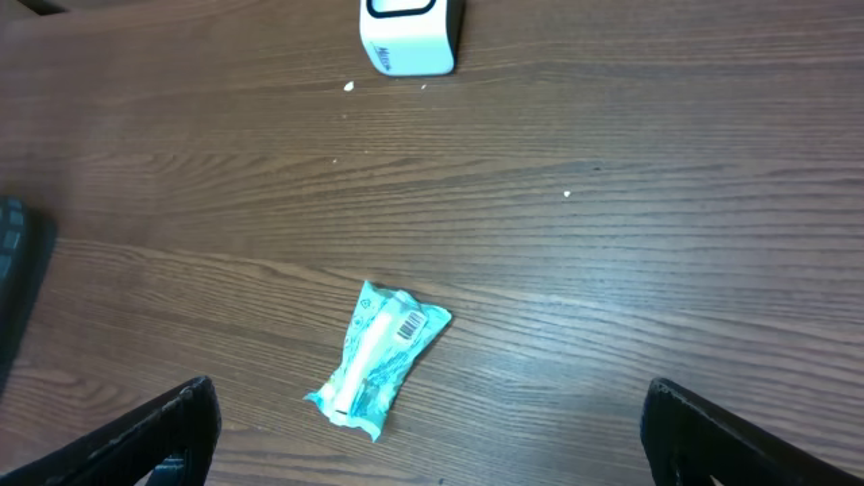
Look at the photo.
Prompt: Calling sorted(objects, key=lambda o: o.y) on pixel coordinates with y pointing down, which is first, the teal packet located at [394, 326] or the white barcode scanner?
Response: the white barcode scanner

Prompt: Ranking the objects by how close they appear to the image's bottom edge, closest first, does the white barcode scanner rank above the teal packet located at [394, 326]?
Response: no

